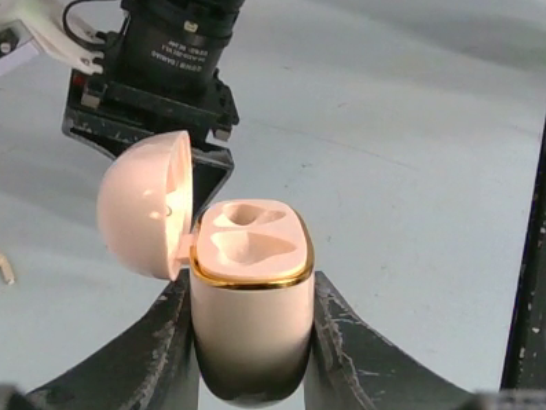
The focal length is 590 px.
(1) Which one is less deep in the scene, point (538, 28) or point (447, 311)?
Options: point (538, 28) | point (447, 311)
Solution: point (447, 311)
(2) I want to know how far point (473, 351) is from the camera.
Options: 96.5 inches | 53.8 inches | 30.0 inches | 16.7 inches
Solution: 16.7 inches
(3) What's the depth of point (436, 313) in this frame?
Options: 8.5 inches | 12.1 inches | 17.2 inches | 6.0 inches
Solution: 17.2 inches
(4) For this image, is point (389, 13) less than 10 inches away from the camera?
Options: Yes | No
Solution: No
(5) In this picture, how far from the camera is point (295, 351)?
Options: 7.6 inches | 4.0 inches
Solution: 4.0 inches
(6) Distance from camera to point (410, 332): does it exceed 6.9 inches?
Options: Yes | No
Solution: Yes
